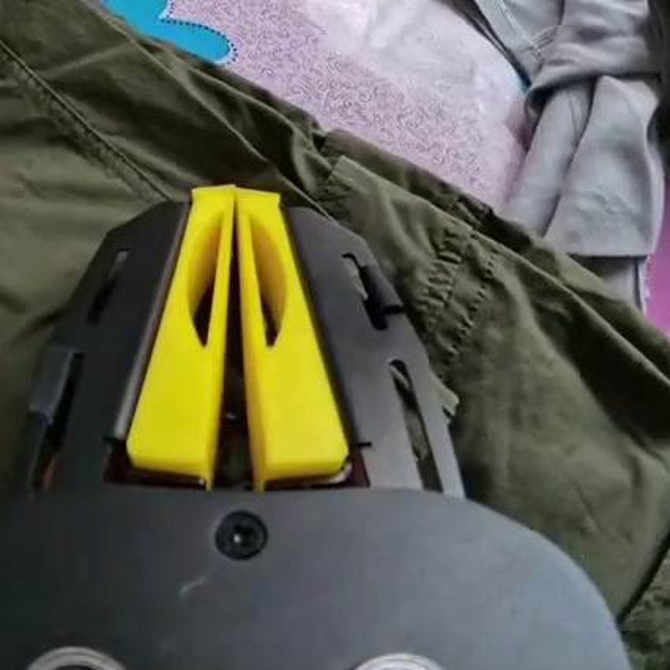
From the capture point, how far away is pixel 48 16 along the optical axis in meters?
0.17

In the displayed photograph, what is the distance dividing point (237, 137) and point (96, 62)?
0.09 meters

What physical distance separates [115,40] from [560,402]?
0.29 metres

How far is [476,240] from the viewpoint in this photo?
0.21m

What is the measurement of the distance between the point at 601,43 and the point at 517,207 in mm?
163

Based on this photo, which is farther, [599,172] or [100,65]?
[599,172]

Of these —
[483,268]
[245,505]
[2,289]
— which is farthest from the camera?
[483,268]

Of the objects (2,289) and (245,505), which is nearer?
(245,505)

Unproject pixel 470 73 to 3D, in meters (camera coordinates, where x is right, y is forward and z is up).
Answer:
(0.111, 0.288, 0.182)

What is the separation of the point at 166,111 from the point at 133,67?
0.04 metres

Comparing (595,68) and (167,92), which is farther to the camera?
(595,68)

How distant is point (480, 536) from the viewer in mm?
58

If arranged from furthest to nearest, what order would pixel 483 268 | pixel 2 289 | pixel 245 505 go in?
pixel 483 268 → pixel 2 289 → pixel 245 505

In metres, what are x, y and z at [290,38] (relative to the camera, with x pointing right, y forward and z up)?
(-0.022, 0.251, 0.195)

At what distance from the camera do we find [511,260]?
213mm

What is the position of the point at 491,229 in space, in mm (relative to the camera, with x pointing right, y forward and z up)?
(82, 222, 49)

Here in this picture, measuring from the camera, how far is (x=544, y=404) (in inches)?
8.14

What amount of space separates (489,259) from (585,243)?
7.7 centimetres

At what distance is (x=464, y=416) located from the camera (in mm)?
192

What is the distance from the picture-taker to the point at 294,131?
18.9 centimetres

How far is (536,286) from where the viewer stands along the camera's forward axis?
0.21 m

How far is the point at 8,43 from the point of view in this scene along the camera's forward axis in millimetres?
158

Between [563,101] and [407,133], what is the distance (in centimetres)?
12.0
